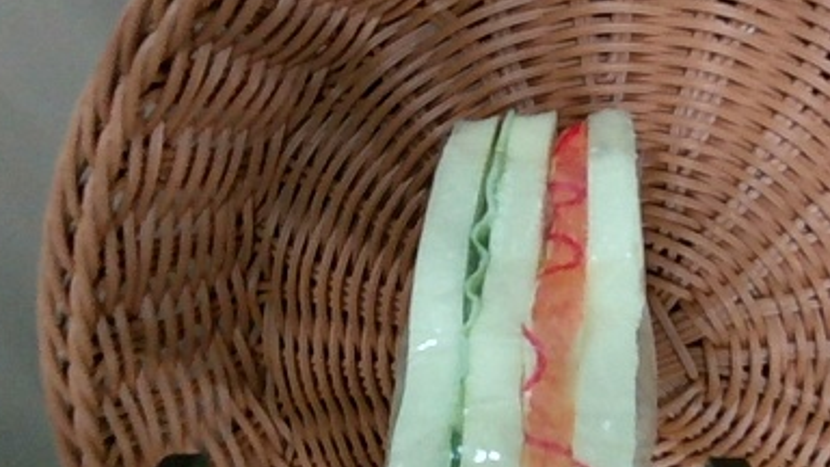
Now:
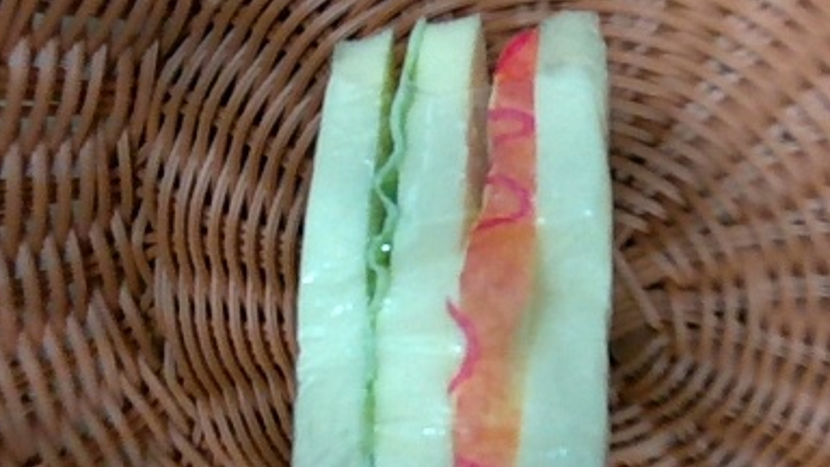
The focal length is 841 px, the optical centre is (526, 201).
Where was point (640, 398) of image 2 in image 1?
[677, 435]
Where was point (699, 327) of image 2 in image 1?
[729, 378]
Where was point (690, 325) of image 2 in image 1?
[722, 376]
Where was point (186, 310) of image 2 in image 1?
[291, 348]
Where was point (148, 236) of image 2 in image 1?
[261, 284]
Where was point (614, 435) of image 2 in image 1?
[653, 460]
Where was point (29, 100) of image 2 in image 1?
[186, 175]
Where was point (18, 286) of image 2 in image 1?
[161, 326]
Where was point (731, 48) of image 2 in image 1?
[767, 157]
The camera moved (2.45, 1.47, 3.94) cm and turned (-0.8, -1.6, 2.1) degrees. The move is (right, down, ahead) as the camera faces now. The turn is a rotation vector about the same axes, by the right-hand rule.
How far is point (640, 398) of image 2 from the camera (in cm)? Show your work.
Same point in image 1: (677, 435)
Lens distortion: small
Corrected for the turn = (677, 435) rotated by (0.8, 1.6, -2.1) degrees = (709, 418)
Parallax in x = 709 - 640 = 69 px
Pixels from centre = 709 - 526 = 183 px
Depth = (focal length × move right - pixels from centre × move ahead) / parallax = (841 × 2.45 - 183 × 3.94) / 69 = (2060.45 - 721.02) / 69 = 1339.43 / 69 = 19.4 cm
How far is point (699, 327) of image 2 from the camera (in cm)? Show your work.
Same point in image 1: (729, 378)
Lens distortion: small
Corrected for the turn = (729, 378) rotated by (0.8, 1.6, -2.1) degrees = (760, 359)
Parallax in x = 760 - 699 = 61 px
Pixels from centre = 760 - 526 = 234 px
Depth = (focal length × move right - pixels from centre × move ahead) / parallax = (841 × 2.45 - 234 × 3.94) / 61 = (2060.45 - 921.96) / 61 = 1138.49 / 61 = 18.7 cm
